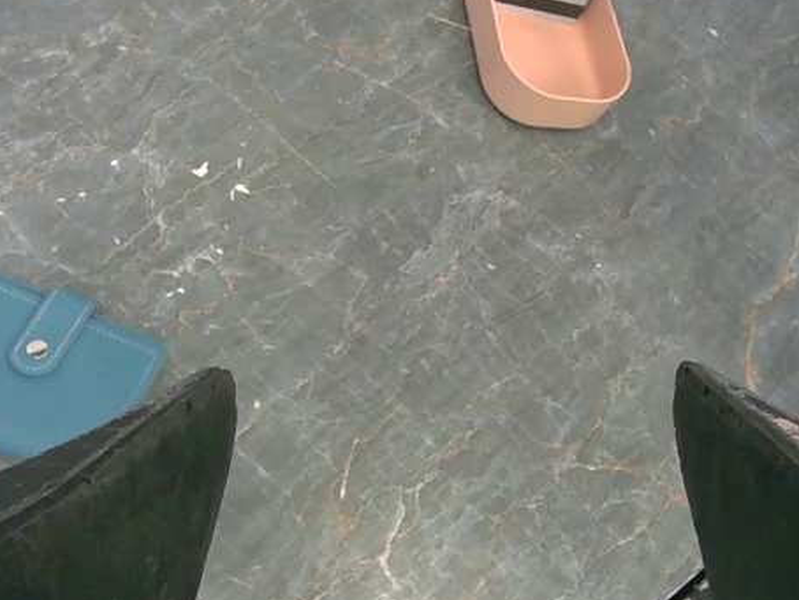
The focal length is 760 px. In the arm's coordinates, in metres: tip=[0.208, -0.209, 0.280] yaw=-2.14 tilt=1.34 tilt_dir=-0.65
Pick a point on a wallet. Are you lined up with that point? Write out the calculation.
Wallet: pixel (16, 370)
Where the gripper would land if it went straight down: (275, 546)
Offset right in the picture: about -0.128 m
Offset up in the picture: about 0.070 m
Picture right, in the arm's axes = (cos(yaw), sin(yaw)) = (cos(-2.14), sin(-2.14)) = (-0.539, -0.842)
Picture up, in the arm's axes = (-sin(yaw), cos(yaw)) = (0.842, -0.539)
Move = offset right * picture right + offset up * picture up = -0.128 * (-0.539, -0.842) + 0.070 * (0.842, -0.539) = (0.128, 0.070) m
Goal = tip + move = (0.208, -0.209) + (0.128, 0.070) = (0.336, -0.139) m
Length of the move = sqrt(0.128^2 + 0.070^2) = 0.146 m
Lined up (within 0.02 m)? 0.146 >= 0.02, so no
